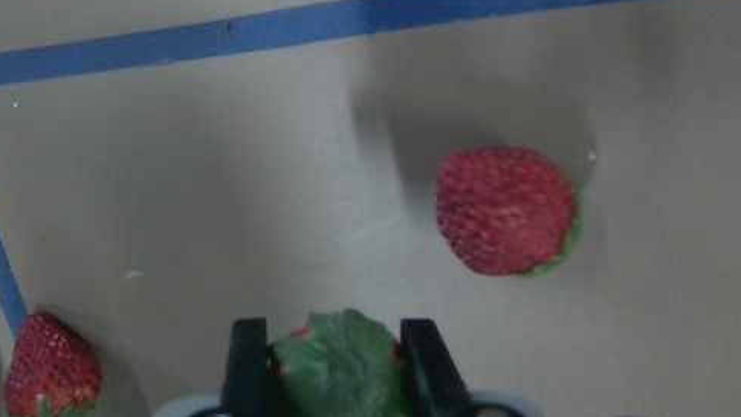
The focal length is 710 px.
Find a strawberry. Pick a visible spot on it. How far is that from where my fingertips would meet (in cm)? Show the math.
Where the fingertips would meet: at (334, 364), depth ≈ 16.0 cm
Strawberry: at (52, 388), depth ≈ 21.8 cm
Forward = object depth - fingertip depth = 21.8 - 16.0 = 5.8 cm
Right of the fingertips ≈ -8.2 cm
Down from the fingertips ≈ 2.8 cm
Distance = √(forward² + right² + down²) = √(5.8² + (-8.2)² + 2.8²) = 10.4 cm
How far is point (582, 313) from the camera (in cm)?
19.2
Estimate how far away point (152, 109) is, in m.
0.202
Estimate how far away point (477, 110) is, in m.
0.179
